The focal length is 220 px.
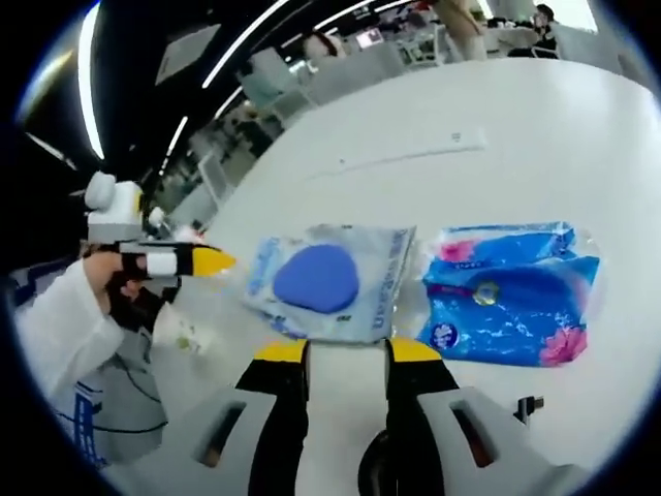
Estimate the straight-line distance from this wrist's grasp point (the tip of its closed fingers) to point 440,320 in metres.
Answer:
0.055

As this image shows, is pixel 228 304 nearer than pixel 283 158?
Yes

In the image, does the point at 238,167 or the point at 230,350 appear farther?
the point at 238,167

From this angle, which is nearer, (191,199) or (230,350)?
(230,350)

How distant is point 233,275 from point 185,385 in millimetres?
230

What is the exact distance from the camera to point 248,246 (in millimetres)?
370

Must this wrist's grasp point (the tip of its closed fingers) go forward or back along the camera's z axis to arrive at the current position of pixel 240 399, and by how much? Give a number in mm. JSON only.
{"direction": "back", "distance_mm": 74}

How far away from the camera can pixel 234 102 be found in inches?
130.47

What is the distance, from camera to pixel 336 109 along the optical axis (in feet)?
2.227

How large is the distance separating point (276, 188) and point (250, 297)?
28.3 cm

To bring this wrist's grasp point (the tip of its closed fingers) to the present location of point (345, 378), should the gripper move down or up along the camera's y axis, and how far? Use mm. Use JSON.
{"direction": "down", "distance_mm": 54}

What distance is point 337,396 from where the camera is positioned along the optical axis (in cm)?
14.3

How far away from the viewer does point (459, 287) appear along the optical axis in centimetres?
12.5

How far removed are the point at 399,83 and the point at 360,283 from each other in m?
0.687

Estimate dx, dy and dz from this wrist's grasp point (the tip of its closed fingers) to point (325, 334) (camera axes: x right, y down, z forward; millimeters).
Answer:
(-26, 26, 52)

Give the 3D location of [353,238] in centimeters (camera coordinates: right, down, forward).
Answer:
(1.2, -0.4, 22.6)

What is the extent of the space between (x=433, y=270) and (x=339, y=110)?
0.690m

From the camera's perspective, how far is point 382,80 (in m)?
0.736

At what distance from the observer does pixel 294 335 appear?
7.69 inches

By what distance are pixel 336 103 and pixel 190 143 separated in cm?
453.0

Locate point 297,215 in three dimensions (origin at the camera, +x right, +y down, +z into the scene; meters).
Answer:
(-0.070, -0.041, 0.336)

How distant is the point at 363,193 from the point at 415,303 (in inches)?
6.59

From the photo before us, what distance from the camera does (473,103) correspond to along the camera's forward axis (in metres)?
0.285

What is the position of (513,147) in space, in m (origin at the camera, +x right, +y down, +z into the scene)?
(0.212, -0.117, 0.189)

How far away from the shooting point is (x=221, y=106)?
336.0cm

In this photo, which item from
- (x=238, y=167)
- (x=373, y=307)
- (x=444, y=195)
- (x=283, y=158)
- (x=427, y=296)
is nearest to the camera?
(x=427, y=296)

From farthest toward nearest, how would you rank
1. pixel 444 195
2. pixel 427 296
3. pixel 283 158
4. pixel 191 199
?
pixel 191 199 > pixel 283 158 > pixel 444 195 > pixel 427 296
